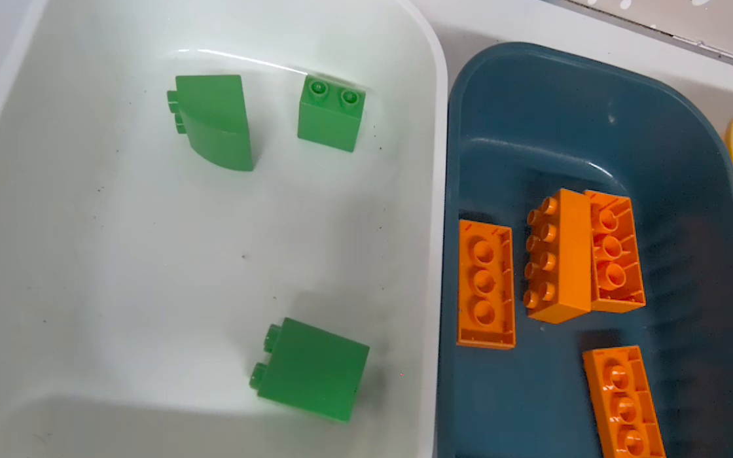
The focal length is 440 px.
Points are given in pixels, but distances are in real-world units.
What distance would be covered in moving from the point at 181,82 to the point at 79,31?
0.041m

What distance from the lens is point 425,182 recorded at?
0.197 m

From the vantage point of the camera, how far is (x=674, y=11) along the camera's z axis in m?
0.375

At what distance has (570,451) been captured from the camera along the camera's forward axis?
0.713 ft

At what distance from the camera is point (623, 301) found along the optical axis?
23.0 cm

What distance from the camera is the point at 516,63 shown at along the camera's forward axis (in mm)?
228

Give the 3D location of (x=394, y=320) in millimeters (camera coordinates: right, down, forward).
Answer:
(14, 41, 205)

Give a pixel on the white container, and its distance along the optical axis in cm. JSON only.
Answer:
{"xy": [87, 295], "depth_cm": 20.6}

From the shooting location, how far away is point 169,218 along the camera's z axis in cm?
22.7

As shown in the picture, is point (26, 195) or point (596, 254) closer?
point (26, 195)

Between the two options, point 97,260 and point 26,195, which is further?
point 97,260

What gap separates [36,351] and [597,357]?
266mm

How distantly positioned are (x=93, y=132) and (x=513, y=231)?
22.1 cm

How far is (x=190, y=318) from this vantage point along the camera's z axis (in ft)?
0.693

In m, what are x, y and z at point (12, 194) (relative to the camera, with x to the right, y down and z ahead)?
(-0.127, -0.011, 0.174)

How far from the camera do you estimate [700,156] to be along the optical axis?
0.775 ft

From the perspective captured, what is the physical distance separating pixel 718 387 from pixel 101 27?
0.337 meters

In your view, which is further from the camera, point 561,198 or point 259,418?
point 561,198

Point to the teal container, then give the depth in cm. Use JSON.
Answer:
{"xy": [699, 193], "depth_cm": 23.6}
